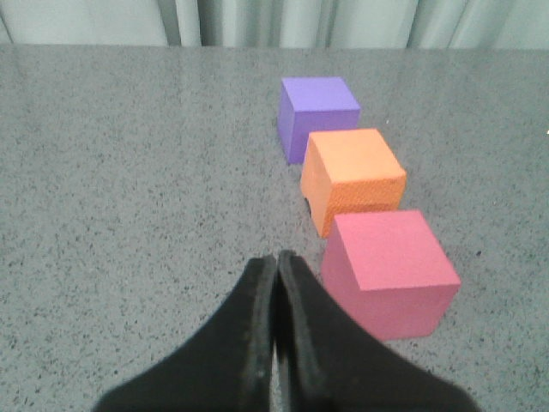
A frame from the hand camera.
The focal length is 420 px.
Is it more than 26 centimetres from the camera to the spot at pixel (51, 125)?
yes
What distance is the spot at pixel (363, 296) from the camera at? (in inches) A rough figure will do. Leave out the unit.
9
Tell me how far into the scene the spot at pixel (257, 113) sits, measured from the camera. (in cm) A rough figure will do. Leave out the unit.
47
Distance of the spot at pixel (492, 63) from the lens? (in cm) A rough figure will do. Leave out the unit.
61
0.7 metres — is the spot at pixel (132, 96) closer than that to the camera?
yes
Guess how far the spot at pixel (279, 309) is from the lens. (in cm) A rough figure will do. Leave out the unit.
11
